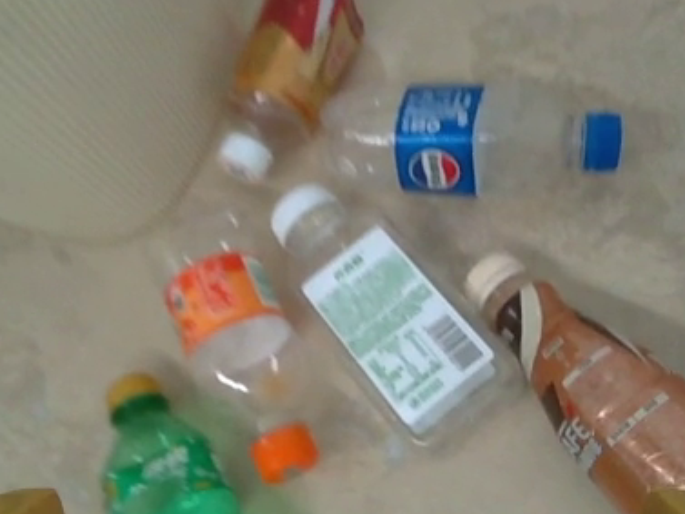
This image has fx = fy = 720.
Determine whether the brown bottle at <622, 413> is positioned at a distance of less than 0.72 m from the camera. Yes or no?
Yes
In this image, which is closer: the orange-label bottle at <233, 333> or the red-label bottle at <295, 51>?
orange-label bottle
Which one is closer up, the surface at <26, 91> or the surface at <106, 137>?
surface at <26, 91>
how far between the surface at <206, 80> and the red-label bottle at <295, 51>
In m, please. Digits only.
0.069
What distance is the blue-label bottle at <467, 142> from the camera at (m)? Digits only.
0.364
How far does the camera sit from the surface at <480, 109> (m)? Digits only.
0.371
